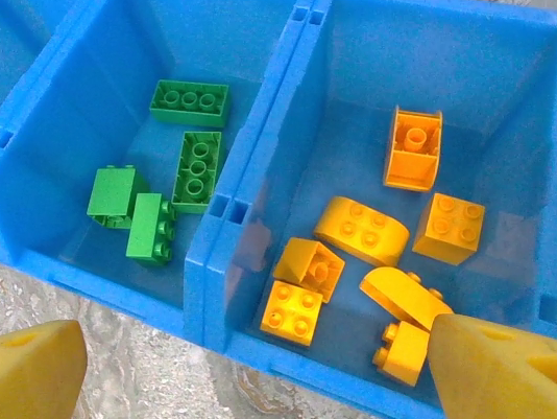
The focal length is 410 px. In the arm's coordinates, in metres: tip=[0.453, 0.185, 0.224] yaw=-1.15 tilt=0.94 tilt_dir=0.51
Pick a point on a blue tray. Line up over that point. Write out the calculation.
Blue tray: at (231, 235)
Where the gripper would land: (288, 373)
Gap right in the image ≈ -0.022 m
Gap up in the image ≈ 0.059 m
Image right, in the arm's axes = (cos(yaw), sin(yaw)) = (cos(-1.15), sin(-1.15)) = (0.408, -0.913)
Image up, in the arm's axes = (-sin(yaw), cos(yaw)) = (0.913, 0.408)
Move = gap right · image right + gap up · image up = -0.022 · (0.408, -0.913) + 0.059 · (0.913, 0.408) = (0.045, 0.044) m
Goal = tip + move = (0.453, 0.185) + (0.045, 0.044) = (0.498, 0.229) m
Length of the move = √(0.045² + 0.044²) = 0.063 m
Lined up before moving (within 0.02 m)? 0.063 ≥ 0.02, so no
